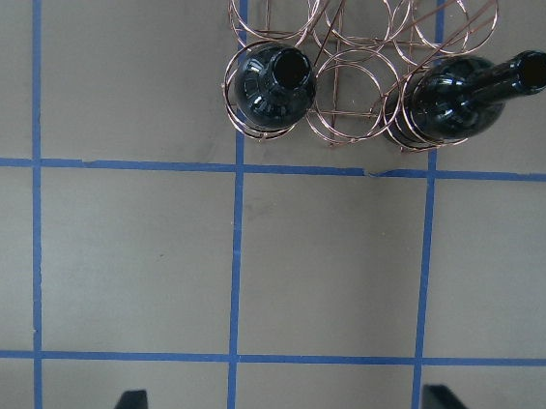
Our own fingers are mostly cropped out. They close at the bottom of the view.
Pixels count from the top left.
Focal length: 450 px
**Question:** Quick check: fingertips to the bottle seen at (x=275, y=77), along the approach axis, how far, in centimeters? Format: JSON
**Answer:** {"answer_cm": 14.3}

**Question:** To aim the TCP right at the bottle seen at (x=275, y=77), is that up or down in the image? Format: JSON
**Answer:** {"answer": "up"}

